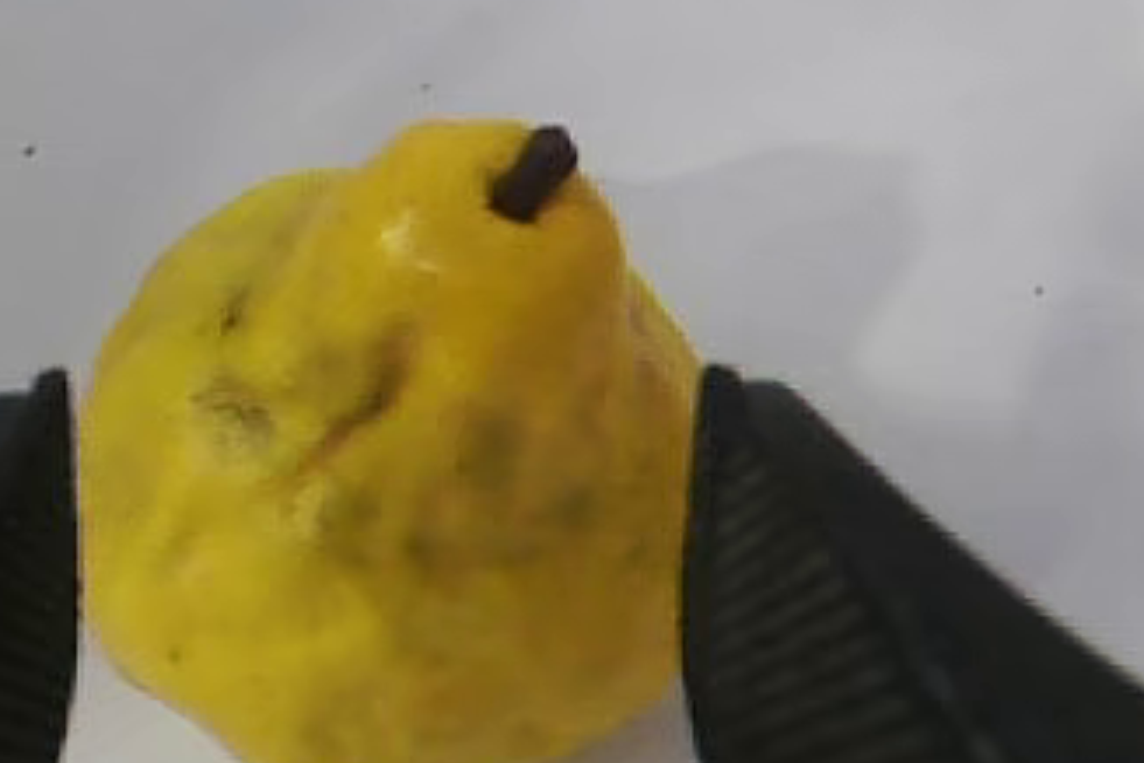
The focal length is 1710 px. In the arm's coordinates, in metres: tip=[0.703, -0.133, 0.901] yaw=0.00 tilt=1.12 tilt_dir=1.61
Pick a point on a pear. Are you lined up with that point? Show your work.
Pear: pixel (390, 460)
Where the gripper would land if lowered vertically: (408, 754)
Error right in the picture ≈ 0.000 m
Error up in the picture ≈ 0.017 m
Picture right, in the arm's axes = (cos(yaw), sin(yaw)) = (cos(0.00), sin(0.00)) = (1.000, 0.000)
Picture up, in the arm's axes = (-sin(yaw), cos(yaw)) = (0.000, 1.000)
Move = error right × picture right + error up × picture up = 0.000 × (1.000, 0.000) + 0.017 × (0.000, 1.000) = (0.000, 0.017) m
New position = tip + move = (0.703, -0.133) + (0.000, 0.017) = (0.703, -0.116) m
Distance to move = √(0.000² + 0.017²) = 0.017 m
Lined up (within 0.02 m)? 0.017 < 0.02, so yes
